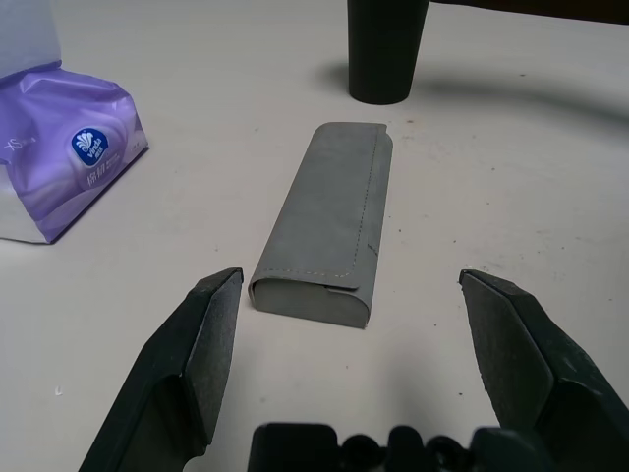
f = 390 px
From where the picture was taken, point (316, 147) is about 251 millimeters away.
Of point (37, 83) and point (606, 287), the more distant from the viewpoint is point (37, 83).
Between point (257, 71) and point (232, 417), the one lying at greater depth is point (257, 71).
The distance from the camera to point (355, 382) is 164 millimeters.
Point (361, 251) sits 187 millimeters from the camera.
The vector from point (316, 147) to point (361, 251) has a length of 94 millimeters.
